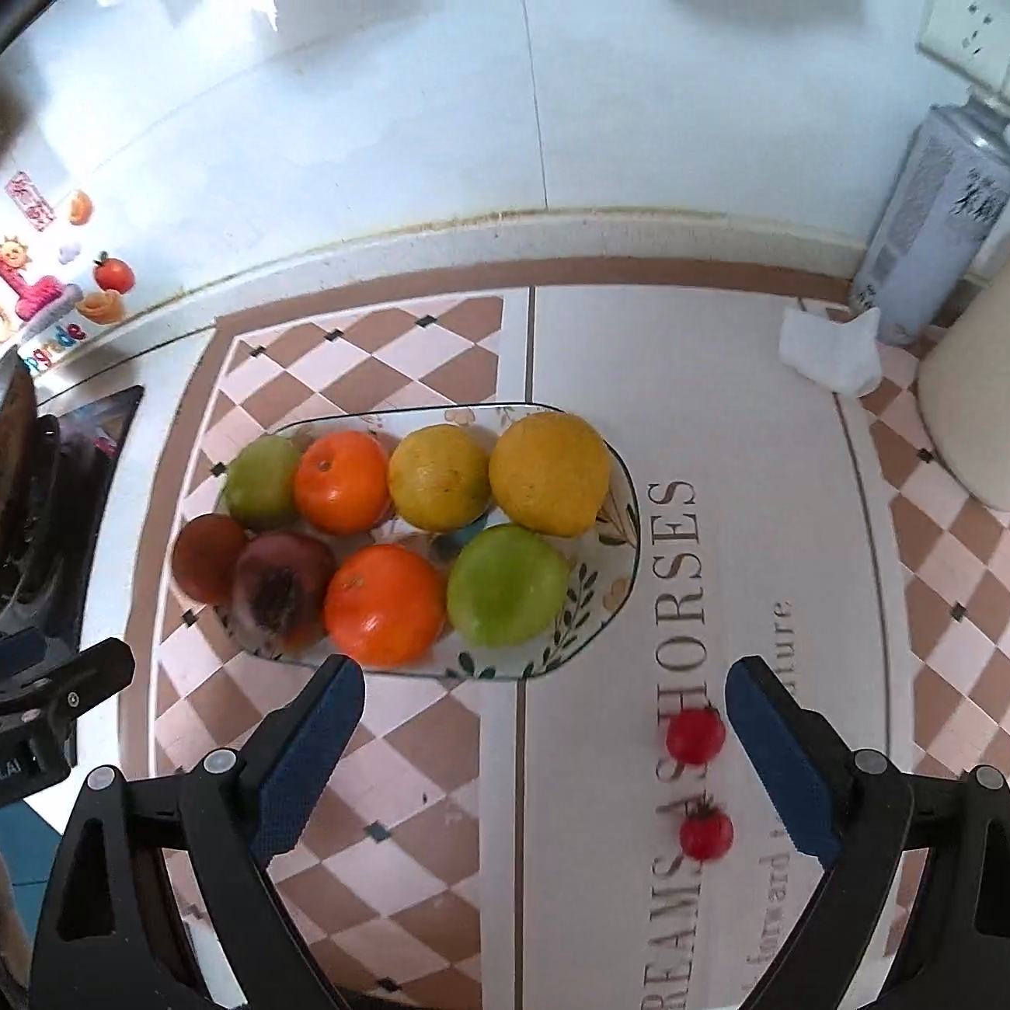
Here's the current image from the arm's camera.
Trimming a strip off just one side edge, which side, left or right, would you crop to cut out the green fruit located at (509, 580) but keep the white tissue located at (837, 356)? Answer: left
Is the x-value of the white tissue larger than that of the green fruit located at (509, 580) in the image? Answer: yes
